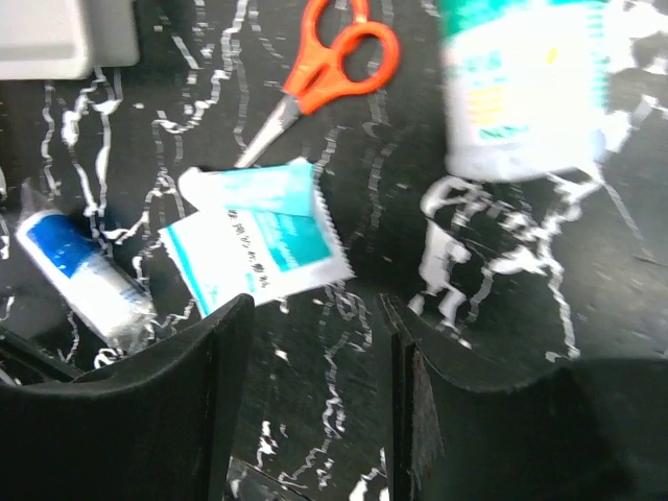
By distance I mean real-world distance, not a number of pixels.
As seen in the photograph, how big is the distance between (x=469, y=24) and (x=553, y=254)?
92 millimetres

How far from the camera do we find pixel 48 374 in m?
0.325

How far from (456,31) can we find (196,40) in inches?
5.06

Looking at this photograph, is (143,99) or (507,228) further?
(143,99)

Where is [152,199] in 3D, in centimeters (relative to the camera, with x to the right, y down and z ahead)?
(-10.1, -3.0, 22.7)

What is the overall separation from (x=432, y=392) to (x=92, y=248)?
9.39 inches

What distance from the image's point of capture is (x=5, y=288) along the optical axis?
31.7 centimetres

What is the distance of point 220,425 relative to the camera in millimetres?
102

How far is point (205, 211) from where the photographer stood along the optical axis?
0.697 feet

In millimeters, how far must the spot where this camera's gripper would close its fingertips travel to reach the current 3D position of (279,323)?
76

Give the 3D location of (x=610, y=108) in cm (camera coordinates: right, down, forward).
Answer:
(9.2, -4.9, 13.5)

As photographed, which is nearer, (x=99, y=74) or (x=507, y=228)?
(x=507, y=228)

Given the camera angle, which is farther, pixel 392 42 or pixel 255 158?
pixel 255 158

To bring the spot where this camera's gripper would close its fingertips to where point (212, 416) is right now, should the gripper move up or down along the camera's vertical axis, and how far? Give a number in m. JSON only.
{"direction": "down", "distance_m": 0.021}

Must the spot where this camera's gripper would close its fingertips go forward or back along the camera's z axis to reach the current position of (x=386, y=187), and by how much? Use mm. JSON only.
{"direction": "forward", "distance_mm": 24}

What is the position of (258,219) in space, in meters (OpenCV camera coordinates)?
(-0.037, -0.017, 0.200)

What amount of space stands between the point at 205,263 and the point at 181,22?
117 millimetres

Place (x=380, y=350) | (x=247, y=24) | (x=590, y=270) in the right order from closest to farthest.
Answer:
1. (x=380, y=350)
2. (x=590, y=270)
3. (x=247, y=24)

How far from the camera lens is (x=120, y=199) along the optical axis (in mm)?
237

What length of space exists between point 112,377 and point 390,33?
14.3cm

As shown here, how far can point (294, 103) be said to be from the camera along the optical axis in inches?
6.91

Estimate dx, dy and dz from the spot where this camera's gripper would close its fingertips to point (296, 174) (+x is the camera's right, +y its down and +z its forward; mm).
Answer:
(-9, -52, 33)

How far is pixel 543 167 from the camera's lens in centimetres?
11.1

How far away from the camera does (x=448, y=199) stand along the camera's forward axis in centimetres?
16.5

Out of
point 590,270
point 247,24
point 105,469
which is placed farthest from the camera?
point 247,24

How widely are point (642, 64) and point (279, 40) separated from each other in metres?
0.131

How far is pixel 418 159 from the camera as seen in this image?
16.5 cm
